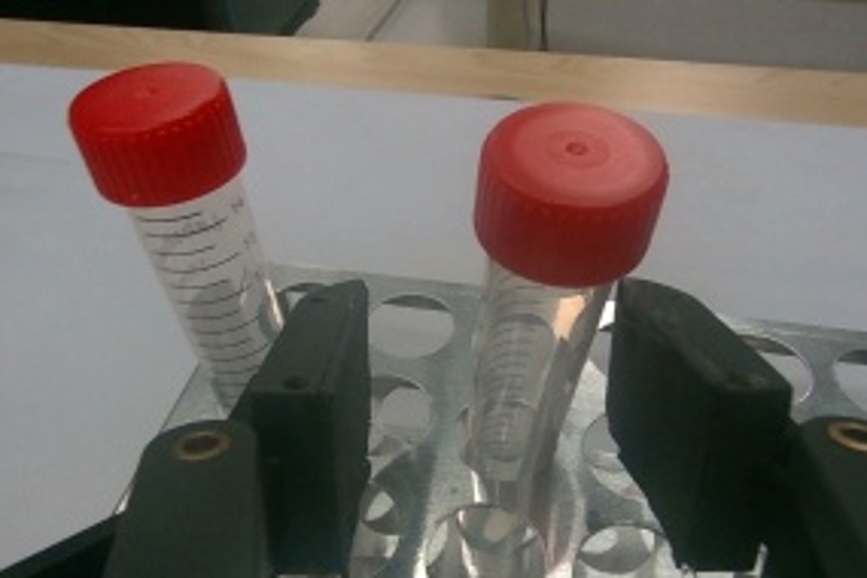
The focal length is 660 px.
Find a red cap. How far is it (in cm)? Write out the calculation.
Position in the image: (570, 187)
Edges: (478, 183), (659, 207)
Size in pixels = sqrt((659 - 478)**2 + (207 - 183)**2) = 183 px
Physical size ~ 1.9 cm
Depth = focal length * physical size / size in pixels = 660 * 1.9 / 183 = 6.9 cm
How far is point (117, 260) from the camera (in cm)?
27.0
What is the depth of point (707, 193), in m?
0.285
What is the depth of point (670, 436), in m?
0.079
